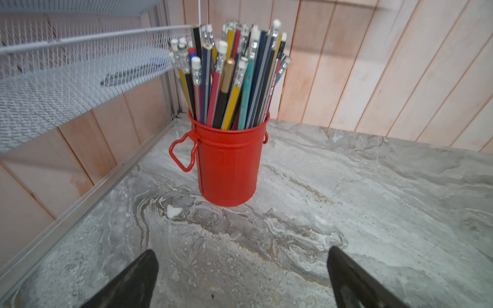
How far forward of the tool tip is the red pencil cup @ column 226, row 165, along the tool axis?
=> Roughly 10.9 cm
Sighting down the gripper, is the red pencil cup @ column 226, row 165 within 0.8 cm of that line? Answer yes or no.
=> No
